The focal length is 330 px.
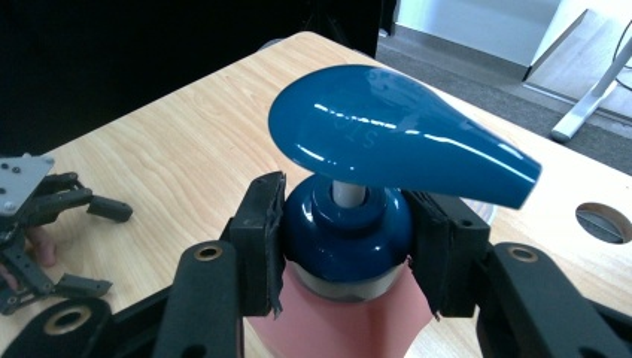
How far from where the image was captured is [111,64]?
3.605 feet

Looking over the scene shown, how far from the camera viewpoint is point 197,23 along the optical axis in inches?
48.42

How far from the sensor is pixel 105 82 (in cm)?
111.4

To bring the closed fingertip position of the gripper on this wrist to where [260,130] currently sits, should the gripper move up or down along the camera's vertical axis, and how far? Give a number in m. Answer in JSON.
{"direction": "up", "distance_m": 0.073}

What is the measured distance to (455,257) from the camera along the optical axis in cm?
7.3

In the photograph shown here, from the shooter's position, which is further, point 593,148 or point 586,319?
point 593,148

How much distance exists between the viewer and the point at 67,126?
1.105 meters

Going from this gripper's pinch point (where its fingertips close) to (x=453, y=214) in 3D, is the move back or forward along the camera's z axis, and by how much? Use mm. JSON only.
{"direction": "back", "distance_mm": 35}

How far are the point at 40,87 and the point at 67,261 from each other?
96.6 cm

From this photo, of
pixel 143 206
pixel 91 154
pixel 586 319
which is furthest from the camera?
pixel 91 154

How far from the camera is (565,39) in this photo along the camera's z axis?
1.719 metres

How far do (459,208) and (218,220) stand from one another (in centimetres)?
31.1

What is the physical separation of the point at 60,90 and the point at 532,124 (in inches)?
69.01

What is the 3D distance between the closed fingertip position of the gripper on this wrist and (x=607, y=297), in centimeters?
31.2

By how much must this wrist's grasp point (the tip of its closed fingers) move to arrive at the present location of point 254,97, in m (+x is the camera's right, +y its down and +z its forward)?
(-0.103, -0.131, 0.388)

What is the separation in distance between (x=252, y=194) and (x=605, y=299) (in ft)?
1.129

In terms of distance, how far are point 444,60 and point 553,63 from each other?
51.1cm

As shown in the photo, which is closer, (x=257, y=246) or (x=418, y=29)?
(x=257, y=246)

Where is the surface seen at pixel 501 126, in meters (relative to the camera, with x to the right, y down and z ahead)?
(0.247, -0.070, 0.427)

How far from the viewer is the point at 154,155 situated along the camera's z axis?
16.84 inches

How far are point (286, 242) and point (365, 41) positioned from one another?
5.336 ft

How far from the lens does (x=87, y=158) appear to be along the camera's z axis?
43.2 cm

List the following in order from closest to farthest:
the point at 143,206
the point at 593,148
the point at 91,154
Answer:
the point at 143,206, the point at 91,154, the point at 593,148

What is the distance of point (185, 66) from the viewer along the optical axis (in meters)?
1.292

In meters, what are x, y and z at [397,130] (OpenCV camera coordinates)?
(0.014, -0.008, 0.055)

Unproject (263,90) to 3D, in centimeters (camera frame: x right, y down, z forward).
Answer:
(-8.2, -13.9, 51.1)

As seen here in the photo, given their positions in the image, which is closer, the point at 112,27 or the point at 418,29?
the point at 112,27
